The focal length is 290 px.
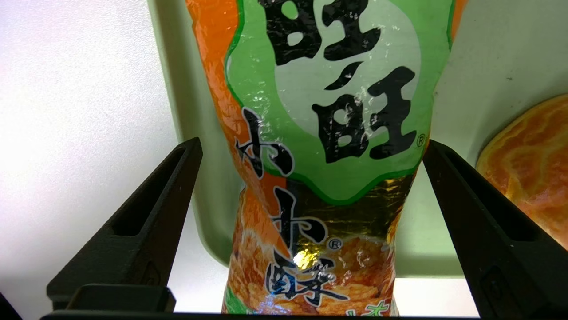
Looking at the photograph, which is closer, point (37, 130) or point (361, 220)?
point (361, 220)

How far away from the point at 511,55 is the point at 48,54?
19.8 cm

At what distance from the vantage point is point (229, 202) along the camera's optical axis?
0.531ft

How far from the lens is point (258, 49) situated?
80 mm

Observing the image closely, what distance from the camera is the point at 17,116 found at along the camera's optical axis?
0.138 metres

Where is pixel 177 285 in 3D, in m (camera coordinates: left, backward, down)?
(0.076, -0.200, 0.086)

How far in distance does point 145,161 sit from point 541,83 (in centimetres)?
19.0

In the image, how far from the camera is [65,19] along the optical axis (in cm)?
11.7

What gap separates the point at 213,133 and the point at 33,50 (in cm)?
8.2

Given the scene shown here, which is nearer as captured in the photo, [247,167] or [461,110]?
[247,167]

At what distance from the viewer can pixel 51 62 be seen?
0.411 ft

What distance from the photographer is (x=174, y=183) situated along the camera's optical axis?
0.092 m

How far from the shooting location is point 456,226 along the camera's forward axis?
0.307 feet

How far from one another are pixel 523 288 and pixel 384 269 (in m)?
0.044

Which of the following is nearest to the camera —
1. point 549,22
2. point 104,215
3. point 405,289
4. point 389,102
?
point 389,102

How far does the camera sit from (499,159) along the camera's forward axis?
130 millimetres

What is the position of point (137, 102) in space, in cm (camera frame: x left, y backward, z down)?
(6.9, -13.4, -2.8)

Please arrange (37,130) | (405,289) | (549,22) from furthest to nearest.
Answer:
(405,289) > (37,130) > (549,22)

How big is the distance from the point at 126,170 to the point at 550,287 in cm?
17.0

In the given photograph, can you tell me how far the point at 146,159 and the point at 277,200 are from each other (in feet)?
0.292

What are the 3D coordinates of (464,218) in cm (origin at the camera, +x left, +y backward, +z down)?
(-5.5, -8.9, 1.7)

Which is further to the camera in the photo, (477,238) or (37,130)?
(37,130)
